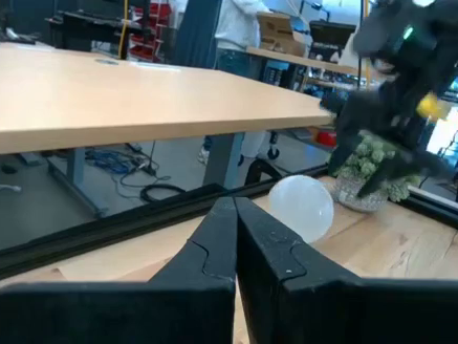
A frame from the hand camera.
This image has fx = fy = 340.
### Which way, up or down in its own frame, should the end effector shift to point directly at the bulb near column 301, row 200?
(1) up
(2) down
(2)

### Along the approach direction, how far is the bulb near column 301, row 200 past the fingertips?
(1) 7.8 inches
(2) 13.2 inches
(2)

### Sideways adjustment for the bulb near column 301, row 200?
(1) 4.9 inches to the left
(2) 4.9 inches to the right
(2)

